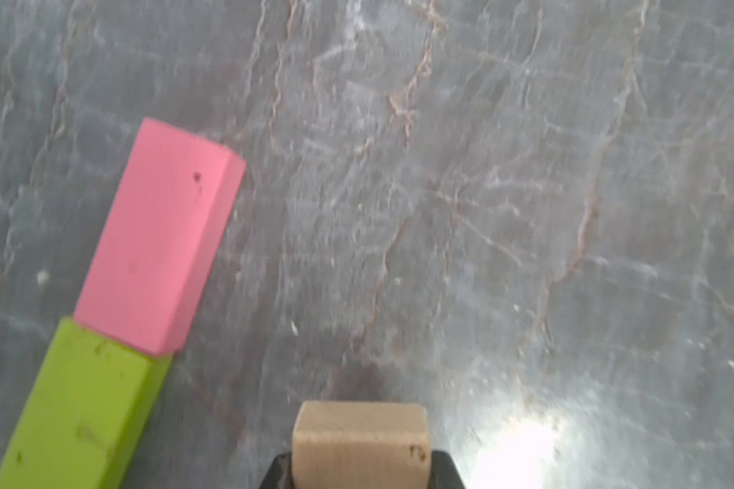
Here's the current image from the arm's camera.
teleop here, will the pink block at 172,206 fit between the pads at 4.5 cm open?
Yes.
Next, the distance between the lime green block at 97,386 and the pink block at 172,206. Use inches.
About 2.1 in.
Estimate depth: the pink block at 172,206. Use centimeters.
About 11.5 cm.
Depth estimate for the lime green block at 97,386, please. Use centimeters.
About 11.4 cm.
